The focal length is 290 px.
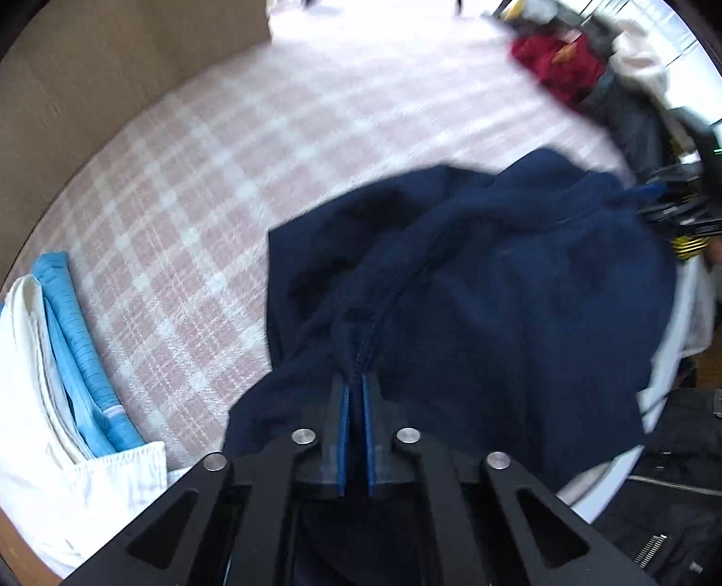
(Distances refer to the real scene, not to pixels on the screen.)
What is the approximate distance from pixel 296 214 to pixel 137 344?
146 millimetres

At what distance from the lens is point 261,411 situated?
0.128 metres

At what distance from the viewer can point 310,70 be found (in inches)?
8.15

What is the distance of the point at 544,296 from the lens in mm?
144

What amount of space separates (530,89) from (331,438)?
1.248ft

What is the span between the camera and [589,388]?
128mm

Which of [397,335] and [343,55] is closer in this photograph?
[397,335]

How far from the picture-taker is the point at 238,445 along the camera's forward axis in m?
0.123

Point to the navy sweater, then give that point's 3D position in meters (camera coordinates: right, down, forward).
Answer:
(502, 290), at (0.078, -0.001, 0.145)

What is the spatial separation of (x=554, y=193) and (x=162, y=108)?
1.185 ft

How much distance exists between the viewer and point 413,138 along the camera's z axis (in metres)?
0.197

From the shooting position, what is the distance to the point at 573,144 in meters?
0.217

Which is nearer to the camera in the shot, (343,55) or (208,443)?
(208,443)

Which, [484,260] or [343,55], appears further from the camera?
[343,55]

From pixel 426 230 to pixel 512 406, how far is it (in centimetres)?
10.7

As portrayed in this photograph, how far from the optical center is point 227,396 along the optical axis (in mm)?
156

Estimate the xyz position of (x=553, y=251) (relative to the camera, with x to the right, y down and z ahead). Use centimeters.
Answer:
(12.5, -2.8, 15.6)

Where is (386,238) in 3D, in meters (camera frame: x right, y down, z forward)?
(0.015, -0.031, 0.165)
